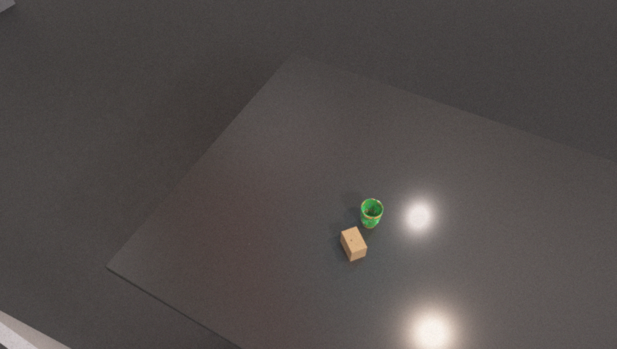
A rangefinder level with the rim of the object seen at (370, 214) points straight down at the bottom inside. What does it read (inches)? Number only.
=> 2.6
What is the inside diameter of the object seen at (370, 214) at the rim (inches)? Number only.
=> 2.0
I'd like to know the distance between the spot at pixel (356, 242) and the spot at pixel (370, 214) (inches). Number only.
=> 4.8
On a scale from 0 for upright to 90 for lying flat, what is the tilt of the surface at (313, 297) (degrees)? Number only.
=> 90
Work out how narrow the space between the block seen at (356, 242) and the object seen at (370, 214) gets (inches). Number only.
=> 1.2
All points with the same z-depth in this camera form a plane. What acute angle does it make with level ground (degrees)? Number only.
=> 36
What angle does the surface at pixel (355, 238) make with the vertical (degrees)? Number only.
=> 89
